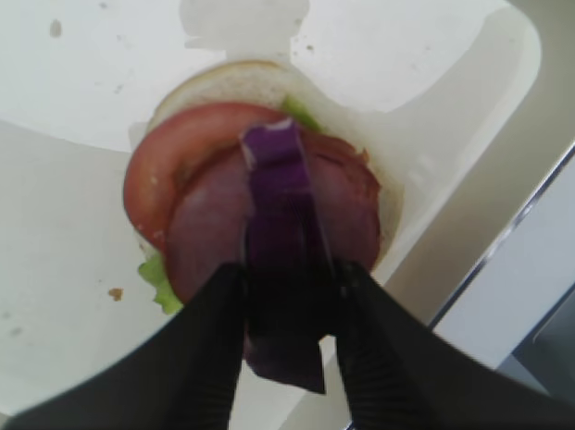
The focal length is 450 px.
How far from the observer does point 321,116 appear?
0.14 m

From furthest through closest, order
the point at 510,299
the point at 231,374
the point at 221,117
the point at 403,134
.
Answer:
1. the point at 510,299
2. the point at 403,134
3. the point at 221,117
4. the point at 231,374

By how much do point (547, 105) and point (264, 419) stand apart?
6.65 inches

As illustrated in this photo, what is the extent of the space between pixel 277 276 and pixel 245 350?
0.03m

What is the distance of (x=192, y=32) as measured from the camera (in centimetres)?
13.8

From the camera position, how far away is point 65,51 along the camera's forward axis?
0.14m

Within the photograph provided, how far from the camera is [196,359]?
0.07m

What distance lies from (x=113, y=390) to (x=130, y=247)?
10.8cm

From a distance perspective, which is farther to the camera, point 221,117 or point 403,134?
point 403,134

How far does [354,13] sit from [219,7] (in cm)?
4.2

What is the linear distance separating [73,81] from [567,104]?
15.4 cm

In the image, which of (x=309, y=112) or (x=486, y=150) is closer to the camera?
(x=309, y=112)

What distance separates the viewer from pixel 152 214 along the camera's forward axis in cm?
13.3

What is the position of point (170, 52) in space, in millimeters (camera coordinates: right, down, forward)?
(-36, -51, 140)

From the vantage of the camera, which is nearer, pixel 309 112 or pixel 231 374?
pixel 231 374

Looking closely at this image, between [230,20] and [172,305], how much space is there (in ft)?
0.34

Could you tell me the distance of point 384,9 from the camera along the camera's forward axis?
5.49 inches

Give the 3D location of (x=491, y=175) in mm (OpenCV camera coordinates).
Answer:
(70, -14, 156)

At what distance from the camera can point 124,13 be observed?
135 mm

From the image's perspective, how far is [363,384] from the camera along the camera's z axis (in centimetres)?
9.1

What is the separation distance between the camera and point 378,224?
13.6 centimetres

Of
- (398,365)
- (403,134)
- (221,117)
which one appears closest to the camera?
(398,365)

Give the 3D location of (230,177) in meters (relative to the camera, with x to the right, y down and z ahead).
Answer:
(-0.015, -0.010, 0.121)
